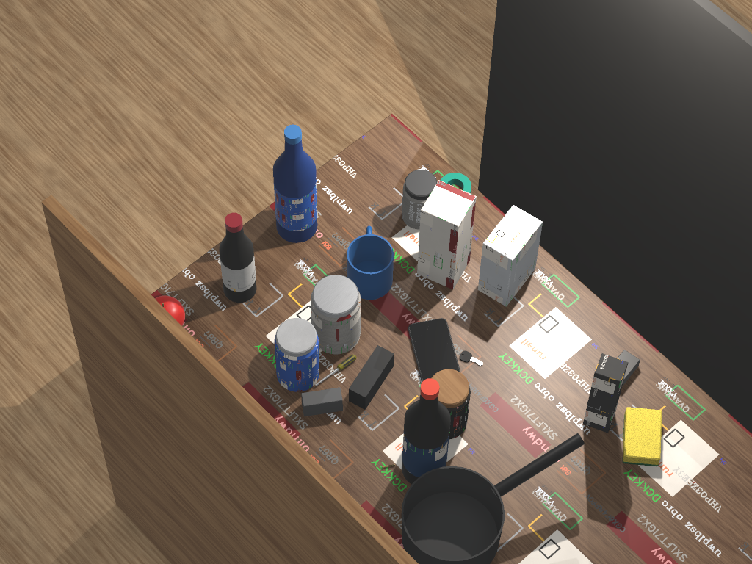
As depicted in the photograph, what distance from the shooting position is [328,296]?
11.153 ft

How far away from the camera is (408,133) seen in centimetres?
374.9

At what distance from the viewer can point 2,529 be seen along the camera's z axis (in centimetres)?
407.6

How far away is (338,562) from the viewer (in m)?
3.05

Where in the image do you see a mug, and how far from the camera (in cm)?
(370, 265), 359.5 cm

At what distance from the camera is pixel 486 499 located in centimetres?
333.1

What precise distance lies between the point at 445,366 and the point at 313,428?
10.22 inches

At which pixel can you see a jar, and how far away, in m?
(336, 313), 3.383 m

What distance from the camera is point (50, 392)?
423.8cm

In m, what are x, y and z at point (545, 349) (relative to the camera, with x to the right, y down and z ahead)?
(0.301, 0.120, 3.515)

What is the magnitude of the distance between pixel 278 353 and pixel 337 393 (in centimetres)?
13.2

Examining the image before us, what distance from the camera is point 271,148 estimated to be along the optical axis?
456.6cm

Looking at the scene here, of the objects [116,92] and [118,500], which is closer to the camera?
[118,500]

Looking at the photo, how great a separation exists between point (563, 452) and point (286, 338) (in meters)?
0.51

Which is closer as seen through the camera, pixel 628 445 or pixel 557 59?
pixel 628 445

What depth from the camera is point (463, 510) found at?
3350 mm

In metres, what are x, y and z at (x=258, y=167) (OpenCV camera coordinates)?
(-0.271, -0.262, 4.539)

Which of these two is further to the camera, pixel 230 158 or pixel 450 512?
pixel 230 158

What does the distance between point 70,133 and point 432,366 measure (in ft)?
4.75
